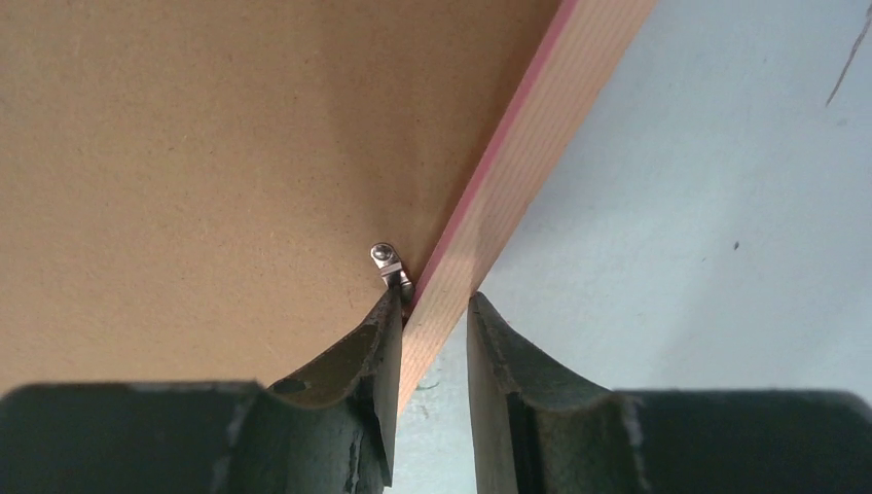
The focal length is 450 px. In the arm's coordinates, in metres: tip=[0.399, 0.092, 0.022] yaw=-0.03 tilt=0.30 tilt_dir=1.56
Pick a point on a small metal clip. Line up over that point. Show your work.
Small metal clip: at (383, 252)
Going straight down, the gripper lands at: (435, 291)
Error right in the image ≈ -0.017 m
Error up in the image ≈ 0.014 m
Image right, in the arm's axes = (cos(yaw), sin(yaw)) = (cos(-0.03), sin(-0.03)) = (1.000, -0.030)
Image up, in the arm's axes = (-sin(yaw), cos(yaw)) = (0.030, 1.000)
Move = error right × image right + error up × image up = -0.017 × (1.000, -0.030) + 0.014 × (0.030, 1.000) = (-0.017, 0.015) m
Target = tip + move = (0.399, 0.092) + (-0.017, 0.015) = (0.382, 0.107) m
Length of the move = √((-0.017)² + 0.015²) = 0.023 m
Lined up before moving (within 0.02 m)? 0.023 ≥ 0.02, so no
